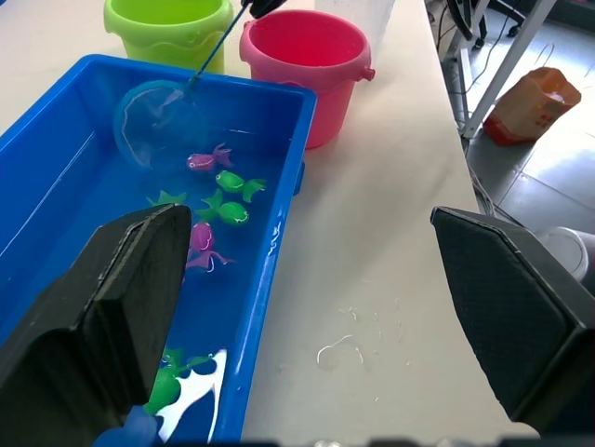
> For this image, determine the depth of the surface at x=343, y=306. (in mm) Digits only.
228
> need distance the surface at x=330, y=413 to the surface at x=258, y=337
(in mm) Digits only.
75
> How far away does the surface at x=240, y=212 sit from the point where this was shot (mm)? Digits only.
244
> Could you estimate how far the surface at x=206, y=172 is from the camera (mm)? Digits only.
267
